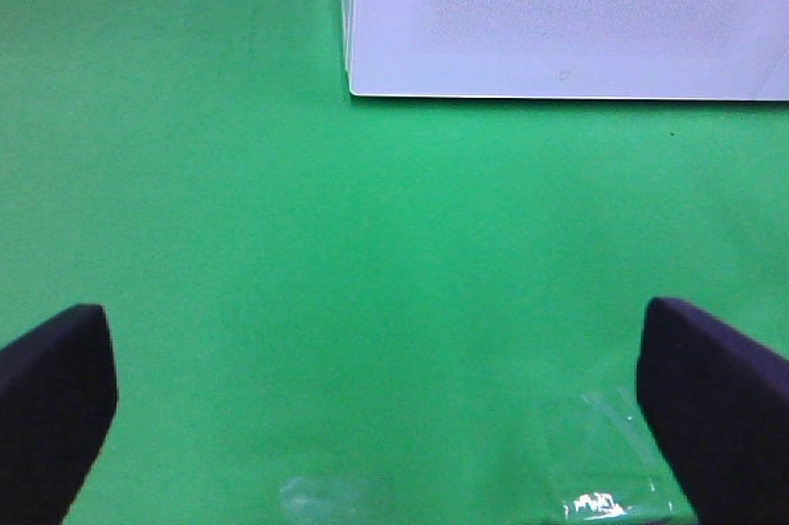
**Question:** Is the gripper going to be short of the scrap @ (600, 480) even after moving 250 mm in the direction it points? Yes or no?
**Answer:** No.

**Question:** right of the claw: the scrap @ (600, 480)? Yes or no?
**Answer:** Yes.

